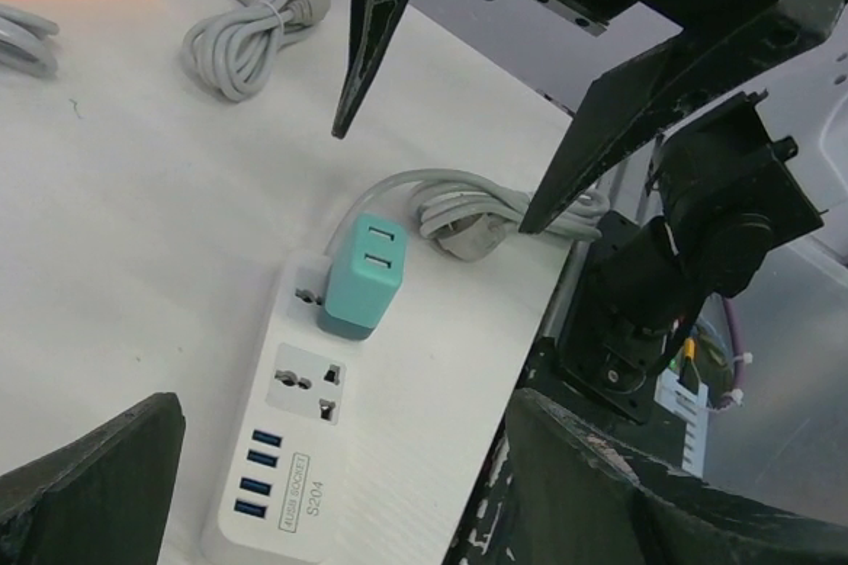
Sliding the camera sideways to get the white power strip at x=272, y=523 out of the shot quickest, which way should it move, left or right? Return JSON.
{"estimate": "right"}
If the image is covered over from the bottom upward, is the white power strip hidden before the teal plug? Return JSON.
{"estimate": "yes"}
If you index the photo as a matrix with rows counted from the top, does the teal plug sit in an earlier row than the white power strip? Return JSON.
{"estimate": "yes"}
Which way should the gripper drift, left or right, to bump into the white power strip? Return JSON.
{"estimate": "left"}
